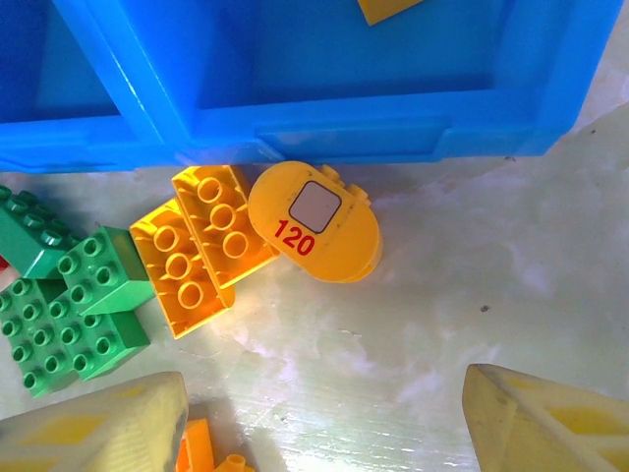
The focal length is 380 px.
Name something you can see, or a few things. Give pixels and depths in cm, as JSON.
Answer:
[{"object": "table", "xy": [491, 295], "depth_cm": 17.5}]

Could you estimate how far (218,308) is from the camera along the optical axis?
0.18 m

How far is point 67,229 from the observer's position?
22.7cm

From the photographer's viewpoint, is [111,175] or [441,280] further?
[111,175]

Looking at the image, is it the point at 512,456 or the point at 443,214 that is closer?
the point at 512,456

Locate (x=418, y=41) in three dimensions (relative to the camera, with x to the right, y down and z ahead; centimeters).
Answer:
(5.2, -10.0, 19.4)

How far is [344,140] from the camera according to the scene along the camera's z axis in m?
0.15

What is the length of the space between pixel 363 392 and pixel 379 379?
11mm

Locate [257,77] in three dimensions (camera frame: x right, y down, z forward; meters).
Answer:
(-0.033, -0.088, 0.212)

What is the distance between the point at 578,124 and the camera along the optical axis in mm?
175

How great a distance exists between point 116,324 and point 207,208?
0.08m

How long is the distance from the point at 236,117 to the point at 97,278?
0.323 feet

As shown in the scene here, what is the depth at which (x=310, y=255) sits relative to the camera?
0.539 feet

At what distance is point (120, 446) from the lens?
0.214 feet

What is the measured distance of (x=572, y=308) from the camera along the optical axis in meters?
0.17

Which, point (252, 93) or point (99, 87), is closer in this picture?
point (252, 93)

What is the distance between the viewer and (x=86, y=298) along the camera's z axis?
176mm

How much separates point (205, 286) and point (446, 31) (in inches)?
6.89
